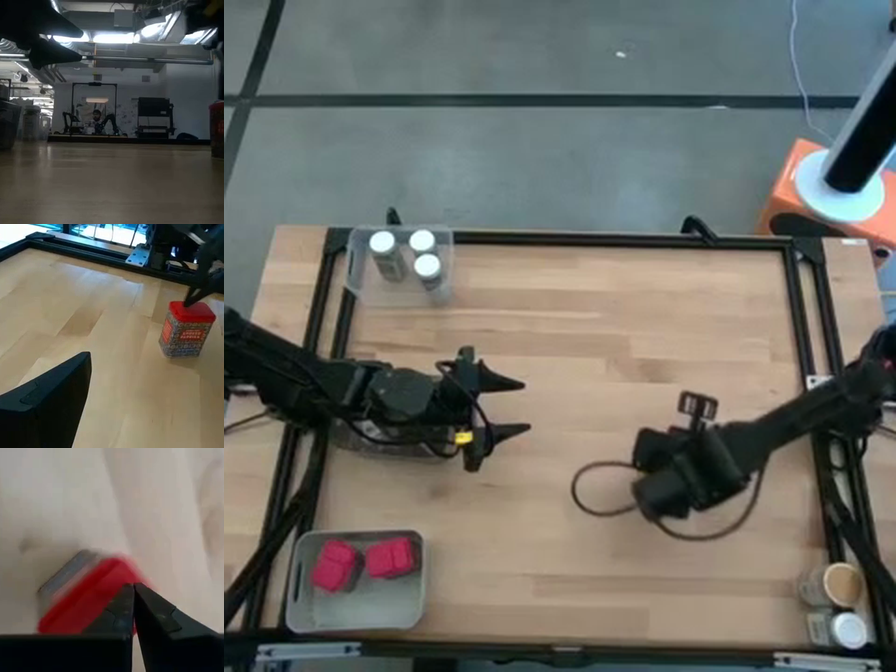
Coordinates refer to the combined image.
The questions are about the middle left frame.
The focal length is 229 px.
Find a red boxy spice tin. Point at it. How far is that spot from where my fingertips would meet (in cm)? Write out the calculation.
Where the fingertips would meet: pixel (154, 363), depth ≈ 11.0 cm
Red boxy spice tin: pixel (187, 330), depth ≈ 33.7 cm
Ahead = object depth − fingertip depth = 33.7 − 11.0 = 22.7 cm
Right of the fingertips ≈ 7.0 cm
Down from the fingertips ≈ -1.0 cm
Straight-line distance = √(ahead² + right² + down²) = √(22.7² + 7.0² + (-1.0)²) = 23.8 cm
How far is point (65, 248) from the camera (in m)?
0.633
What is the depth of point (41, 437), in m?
0.063
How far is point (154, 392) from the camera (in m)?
0.313
